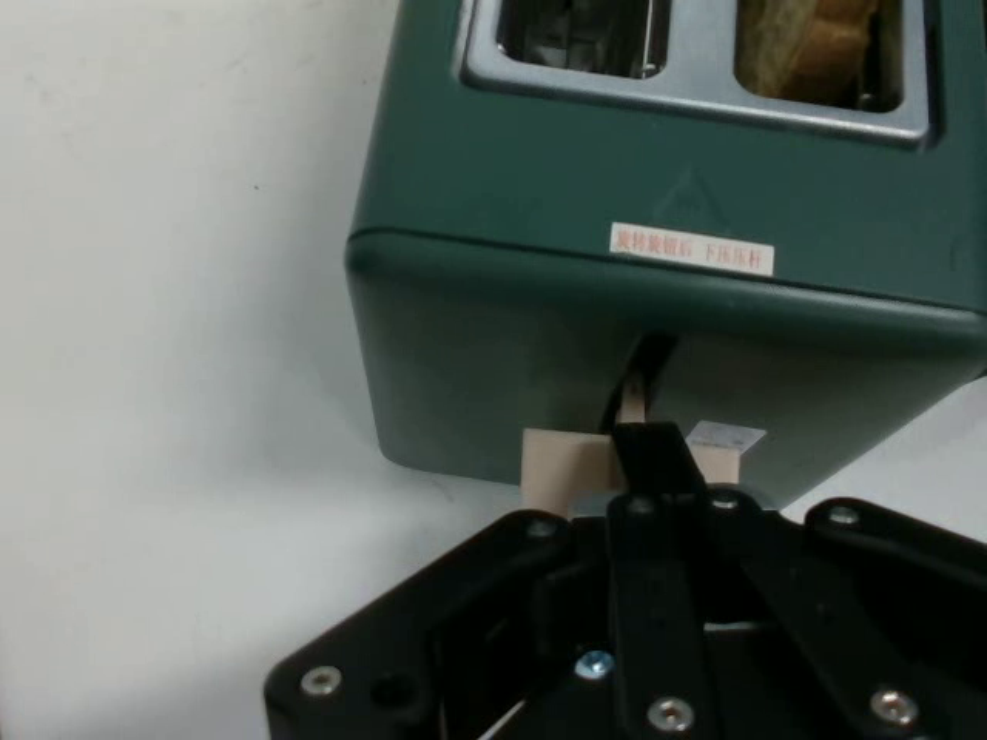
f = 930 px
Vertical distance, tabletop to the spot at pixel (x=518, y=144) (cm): 16
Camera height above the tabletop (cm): 31
